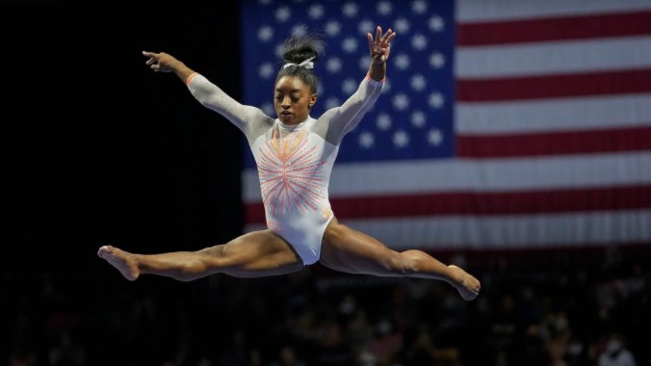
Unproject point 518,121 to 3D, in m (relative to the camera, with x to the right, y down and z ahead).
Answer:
(1.99, -0.63, 22.83)

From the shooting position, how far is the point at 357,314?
22.3 metres

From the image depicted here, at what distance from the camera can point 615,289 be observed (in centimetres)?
2186

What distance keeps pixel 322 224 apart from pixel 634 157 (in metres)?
10.9

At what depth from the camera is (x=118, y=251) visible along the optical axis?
427 inches

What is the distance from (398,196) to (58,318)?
3.85 metres

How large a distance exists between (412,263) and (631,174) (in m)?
10.8

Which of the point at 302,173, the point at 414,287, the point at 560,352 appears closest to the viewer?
the point at 302,173

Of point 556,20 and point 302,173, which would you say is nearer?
point 302,173

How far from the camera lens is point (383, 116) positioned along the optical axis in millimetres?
23172

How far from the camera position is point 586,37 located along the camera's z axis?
22609 mm

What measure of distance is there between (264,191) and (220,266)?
773mm

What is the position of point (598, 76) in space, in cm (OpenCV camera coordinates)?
(278, -108, 2256)

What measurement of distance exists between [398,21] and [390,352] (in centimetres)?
404

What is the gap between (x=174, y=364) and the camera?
70.2 feet

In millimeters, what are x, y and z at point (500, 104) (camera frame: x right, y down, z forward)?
(1804, -810, 22875)

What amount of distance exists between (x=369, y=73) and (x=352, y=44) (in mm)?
11650

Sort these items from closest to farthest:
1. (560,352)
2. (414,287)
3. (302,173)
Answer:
(302,173)
(560,352)
(414,287)

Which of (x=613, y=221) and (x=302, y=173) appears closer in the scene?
(x=302, y=173)

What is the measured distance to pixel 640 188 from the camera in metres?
22.5

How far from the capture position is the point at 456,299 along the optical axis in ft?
74.4

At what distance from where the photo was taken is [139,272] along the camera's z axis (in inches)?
432

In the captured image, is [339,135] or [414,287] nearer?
[339,135]
